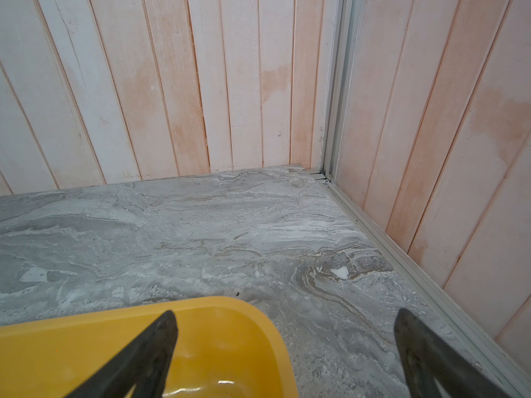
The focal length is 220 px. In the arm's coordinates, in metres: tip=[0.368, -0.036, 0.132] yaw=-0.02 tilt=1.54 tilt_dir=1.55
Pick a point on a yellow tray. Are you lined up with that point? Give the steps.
Yellow tray: at (230, 360)
Spot straight below the gripper: (288, 386)
Error right in the image ≈ -0.044 m
Error up in the image ≈ 0.033 m
Image right, in the arm's axes = (cos(yaw), sin(yaw)) = (cos(-0.02), sin(-0.02)) = (1.000, -0.020)
Image up, in the arm's axes = (-sin(yaw), cos(yaw)) = (0.020, 1.000)
Move = error right × image right + error up × image up = -0.044 × (1.000, -0.020) + 0.033 × (0.020, 1.000) = (-0.043, 0.034) m
Goal = tip + move = (0.368, -0.036) + (-0.043, 0.034) = (0.325, -0.002) m
Length of the move = √((-0.043)² + 0.034²) = 0.055 m
Lined up (within 0.02 m)? 0.055 ≥ 0.02, so no
